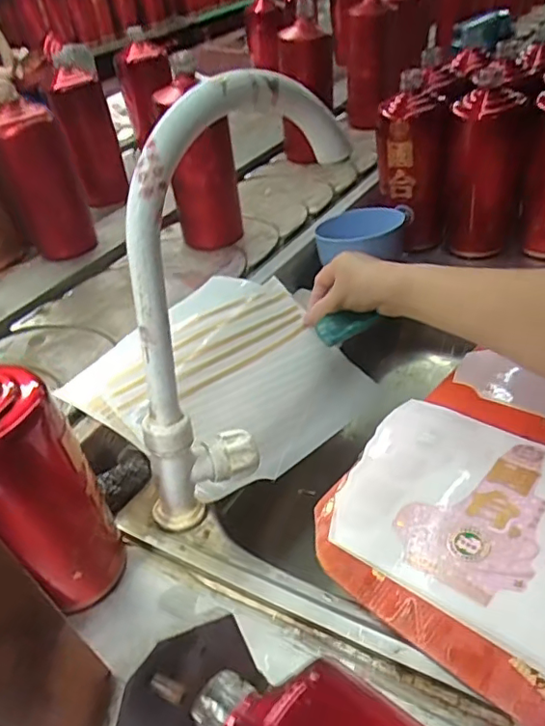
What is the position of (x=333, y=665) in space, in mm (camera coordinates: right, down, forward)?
(25, 127, 223)

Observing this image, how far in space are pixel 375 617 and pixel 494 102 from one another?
0.487 meters

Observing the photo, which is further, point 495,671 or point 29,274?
point 29,274

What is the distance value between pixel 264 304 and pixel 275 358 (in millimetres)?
64

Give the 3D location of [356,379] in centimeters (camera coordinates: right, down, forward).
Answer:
(9.2, 1.9, 60.9)

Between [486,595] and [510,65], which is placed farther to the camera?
[510,65]

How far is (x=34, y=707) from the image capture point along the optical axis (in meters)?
0.195

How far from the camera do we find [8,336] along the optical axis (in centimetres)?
60.8

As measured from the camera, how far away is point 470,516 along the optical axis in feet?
1.294

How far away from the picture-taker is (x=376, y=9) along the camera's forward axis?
2.299 ft

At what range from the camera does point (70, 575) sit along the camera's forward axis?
36.8cm

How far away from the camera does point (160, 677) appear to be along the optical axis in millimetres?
233

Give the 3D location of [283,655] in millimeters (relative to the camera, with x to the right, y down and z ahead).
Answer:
(7, 190, 348)

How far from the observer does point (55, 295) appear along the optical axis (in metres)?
0.654

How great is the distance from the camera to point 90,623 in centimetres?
38.9

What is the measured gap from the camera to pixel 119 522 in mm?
443

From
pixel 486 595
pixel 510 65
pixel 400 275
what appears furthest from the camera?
pixel 510 65

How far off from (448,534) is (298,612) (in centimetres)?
11.9

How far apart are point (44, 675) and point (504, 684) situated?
250 mm

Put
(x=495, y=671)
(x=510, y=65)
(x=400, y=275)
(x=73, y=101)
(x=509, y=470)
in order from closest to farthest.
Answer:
1. (x=495, y=671)
2. (x=509, y=470)
3. (x=400, y=275)
4. (x=510, y=65)
5. (x=73, y=101)

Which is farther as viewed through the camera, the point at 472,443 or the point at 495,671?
the point at 472,443

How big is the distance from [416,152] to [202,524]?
1.577 feet

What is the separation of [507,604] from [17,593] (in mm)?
292
